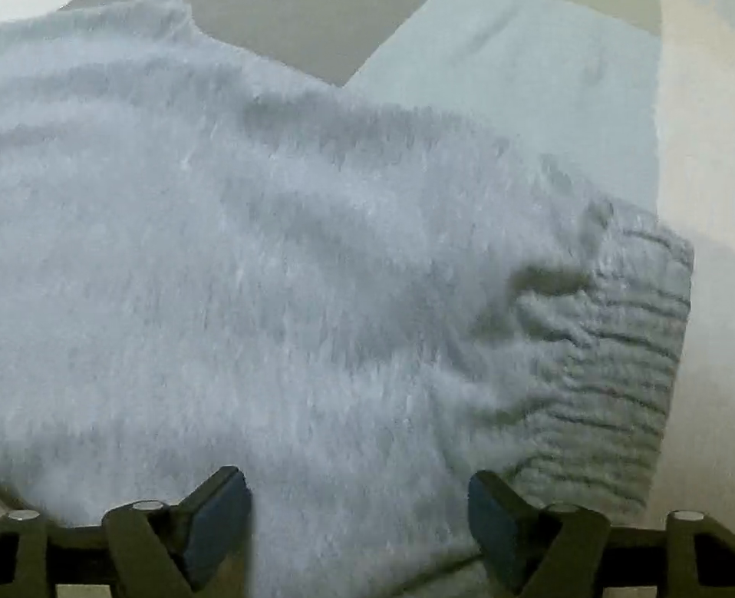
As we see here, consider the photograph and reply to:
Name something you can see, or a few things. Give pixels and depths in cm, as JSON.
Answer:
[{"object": "patchwork bedspread", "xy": [571, 44], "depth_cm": 35.7}, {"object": "grey garment", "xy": [240, 281], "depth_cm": 19.5}]

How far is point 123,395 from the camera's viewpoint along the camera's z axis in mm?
169

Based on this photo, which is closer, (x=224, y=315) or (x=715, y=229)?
(x=224, y=315)

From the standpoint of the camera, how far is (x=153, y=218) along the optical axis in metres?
0.226

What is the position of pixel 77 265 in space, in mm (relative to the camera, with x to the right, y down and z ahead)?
(-117, -16, 211)

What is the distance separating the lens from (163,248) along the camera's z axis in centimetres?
21.6

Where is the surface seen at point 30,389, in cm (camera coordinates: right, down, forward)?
(-11.2, 2.8, 16.5)

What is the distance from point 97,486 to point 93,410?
0.083ft

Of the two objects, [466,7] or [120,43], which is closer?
[120,43]

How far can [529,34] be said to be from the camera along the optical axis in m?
0.355

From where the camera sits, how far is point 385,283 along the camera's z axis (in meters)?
0.201

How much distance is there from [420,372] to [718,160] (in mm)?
261

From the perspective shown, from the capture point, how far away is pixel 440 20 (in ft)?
1.154

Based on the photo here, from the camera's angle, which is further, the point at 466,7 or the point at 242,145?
the point at 466,7

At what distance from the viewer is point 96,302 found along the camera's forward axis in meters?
0.190

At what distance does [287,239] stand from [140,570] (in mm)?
146

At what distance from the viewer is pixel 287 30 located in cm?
33.0

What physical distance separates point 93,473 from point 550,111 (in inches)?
11.34
